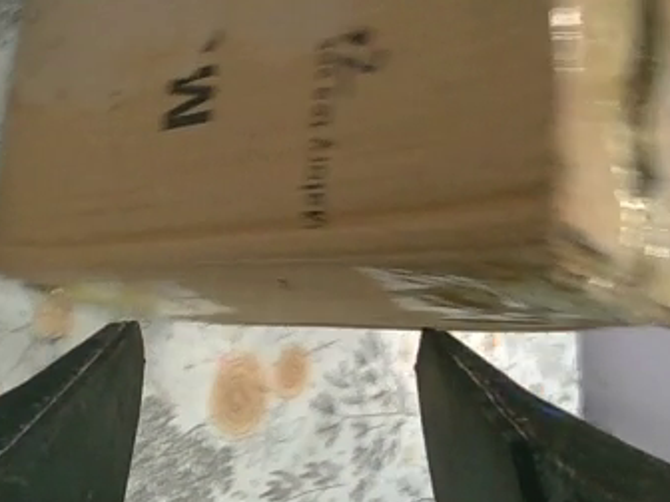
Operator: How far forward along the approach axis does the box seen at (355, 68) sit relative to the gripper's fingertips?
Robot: 2.8 in
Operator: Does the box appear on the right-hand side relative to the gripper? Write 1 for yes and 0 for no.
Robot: 1
